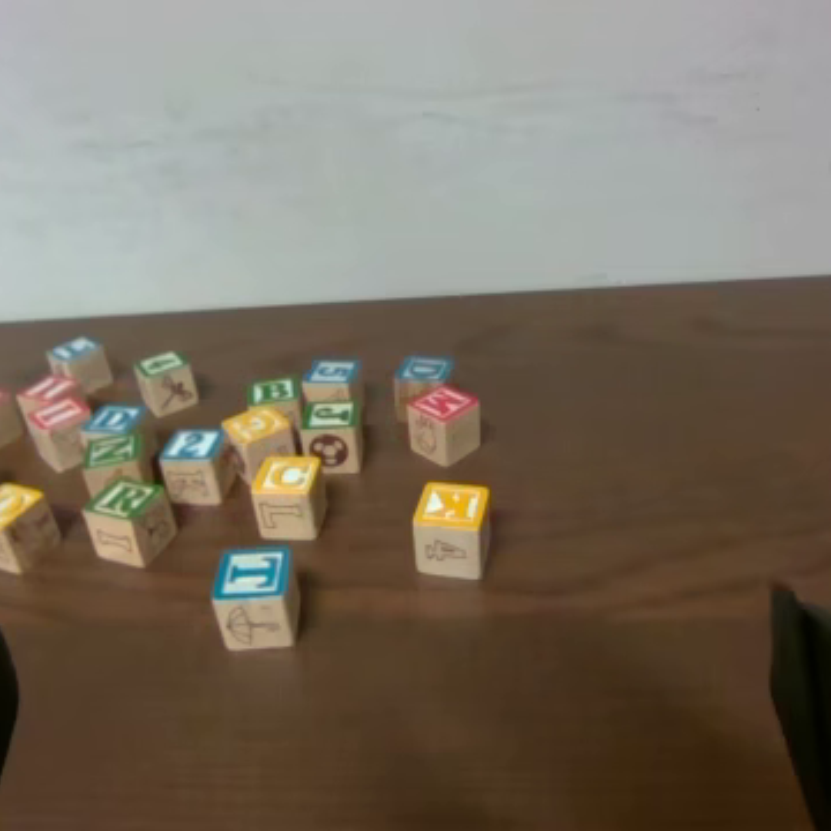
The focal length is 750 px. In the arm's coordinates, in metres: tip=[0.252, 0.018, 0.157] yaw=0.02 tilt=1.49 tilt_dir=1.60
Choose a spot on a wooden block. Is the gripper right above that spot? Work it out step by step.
Wooden block: pixel (12, 532)
Where the gripper would land: below the picture
Error right in the picture ~ -0.194 m
Error up in the picture ~ 0.221 m
Picture right, in the arm's axes = (cos(yaw), sin(yaw)) = (cos(0.02), sin(0.02)) = (1.000, 0.020)
Picture up, in the arm's axes = (-sin(yaw), cos(yaw)) = (-0.020, 1.000)
Move = error right * picture right + error up * picture up = -0.194 * (1.000, 0.020) + 0.221 * (-0.020, 1.000) = (-0.198, 0.217) m
New position = tip + move = (0.252, 0.018) + (-0.198, 0.217) = (0.054, 0.235) m
Distance to move = sqrt((-0.198)**2 + 0.217**2) = 0.294 m
Lined up (within 0.02 m)? 0.294 >= 0.02, so no
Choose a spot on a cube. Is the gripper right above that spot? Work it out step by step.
Cube: pixel (289, 504)
Where the gripper would land: below the picture
Error right in the picture ~ -0.058 m
Error up in the picture ~ 0.230 m
Picture right, in the arm's axes = (cos(yaw), sin(yaw)) = (cos(0.02), sin(0.02)) = (1.000, 0.020)
Picture up, in the arm's axes = (-sin(yaw), cos(yaw)) = (-0.020, 1.000)
Move = error right * picture right + error up * picture up = -0.058 * (1.000, 0.020) + 0.230 * (-0.020, 1.000) = (-0.063, 0.229) m
New position = tip + move = (0.252, 0.018) + (-0.063, 0.229) = (0.189, 0.247) m
Distance to move = sqrt((-0.063)**2 + 0.229**2) = 0.238 m
Lined up (within 0.02 m)? 0.238 >= 0.02, so no
